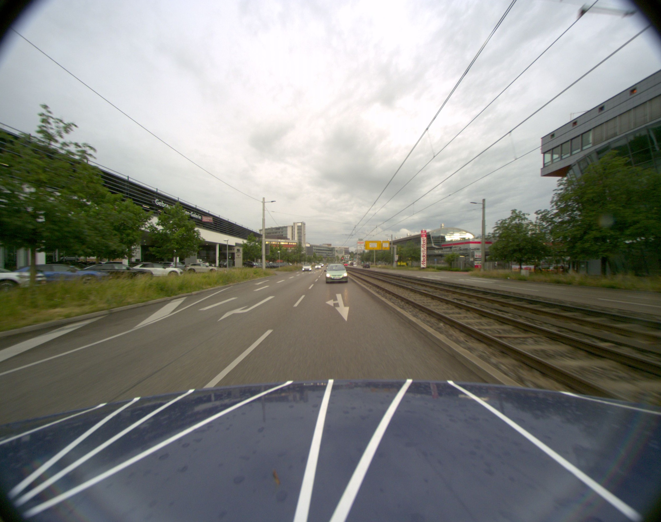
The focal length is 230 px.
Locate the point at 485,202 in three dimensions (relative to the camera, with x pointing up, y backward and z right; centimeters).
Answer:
(912, -3460, 2286)

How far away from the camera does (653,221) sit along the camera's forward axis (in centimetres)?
1686

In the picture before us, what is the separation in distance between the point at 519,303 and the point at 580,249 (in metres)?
14.7

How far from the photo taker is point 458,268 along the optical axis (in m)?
55.4

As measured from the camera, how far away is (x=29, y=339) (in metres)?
5.93

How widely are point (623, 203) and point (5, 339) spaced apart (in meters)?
34.8

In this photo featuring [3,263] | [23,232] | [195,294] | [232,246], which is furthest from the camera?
[232,246]

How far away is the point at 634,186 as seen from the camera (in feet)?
59.7

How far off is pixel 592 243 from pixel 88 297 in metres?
31.4

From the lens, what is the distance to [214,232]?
5472 cm

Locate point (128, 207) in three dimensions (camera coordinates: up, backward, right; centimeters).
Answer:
(444, -1831, -1606)

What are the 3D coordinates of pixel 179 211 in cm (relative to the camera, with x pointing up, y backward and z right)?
(646, -2908, -1907)

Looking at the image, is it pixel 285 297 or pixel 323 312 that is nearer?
pixel 323 312

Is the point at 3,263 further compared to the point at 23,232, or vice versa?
the point at 3,263

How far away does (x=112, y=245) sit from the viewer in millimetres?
9738

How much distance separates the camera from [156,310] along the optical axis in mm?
9352

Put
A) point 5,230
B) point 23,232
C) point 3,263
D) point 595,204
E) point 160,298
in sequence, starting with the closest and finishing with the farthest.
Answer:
point 5,230
point 23,232
point 160,298
point 595,204
point 3,263

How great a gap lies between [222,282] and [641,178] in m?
33.3

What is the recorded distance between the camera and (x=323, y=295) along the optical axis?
39.0 feet

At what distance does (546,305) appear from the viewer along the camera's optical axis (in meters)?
8.23

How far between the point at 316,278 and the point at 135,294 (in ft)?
52.4

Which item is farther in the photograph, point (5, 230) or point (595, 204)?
point (595, 204)

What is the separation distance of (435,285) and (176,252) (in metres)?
28.6
